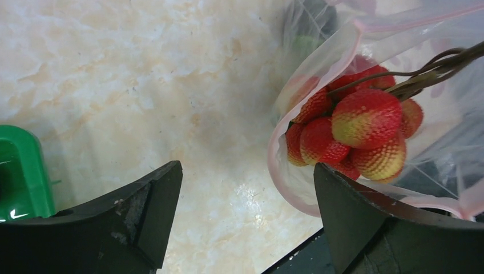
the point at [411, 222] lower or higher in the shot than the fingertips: lower
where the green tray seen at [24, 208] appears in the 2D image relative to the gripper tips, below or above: below
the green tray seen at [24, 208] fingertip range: 21.8 centimetres
